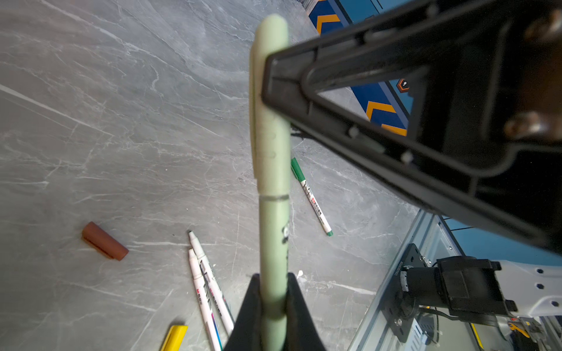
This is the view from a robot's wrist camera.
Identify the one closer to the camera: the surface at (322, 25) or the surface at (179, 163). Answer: The surface at (179, 163)
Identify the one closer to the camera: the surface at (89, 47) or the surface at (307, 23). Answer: The surface at (89, 47)
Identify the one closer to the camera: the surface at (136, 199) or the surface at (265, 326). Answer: The surface at (265, 326)
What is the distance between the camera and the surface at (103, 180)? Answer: 205 mm
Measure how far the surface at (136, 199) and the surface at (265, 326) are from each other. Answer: 203 mm
